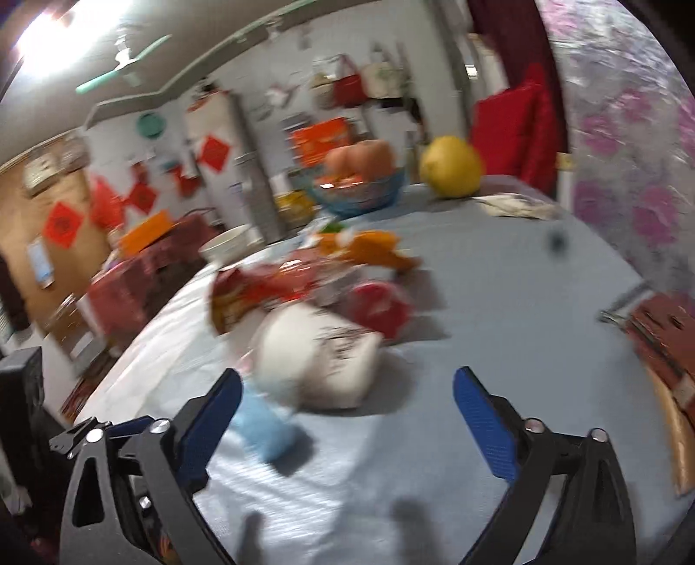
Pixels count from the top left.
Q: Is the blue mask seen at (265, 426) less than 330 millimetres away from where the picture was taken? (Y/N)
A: Y
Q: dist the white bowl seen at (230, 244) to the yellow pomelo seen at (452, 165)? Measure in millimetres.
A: 447 millimetres
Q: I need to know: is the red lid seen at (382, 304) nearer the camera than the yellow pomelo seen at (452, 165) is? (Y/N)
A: Y
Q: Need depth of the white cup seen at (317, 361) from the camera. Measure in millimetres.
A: 156 millimetres
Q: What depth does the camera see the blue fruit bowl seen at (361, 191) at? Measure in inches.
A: 18.6 inches
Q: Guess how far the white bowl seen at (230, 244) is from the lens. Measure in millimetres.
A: 476 millimetres
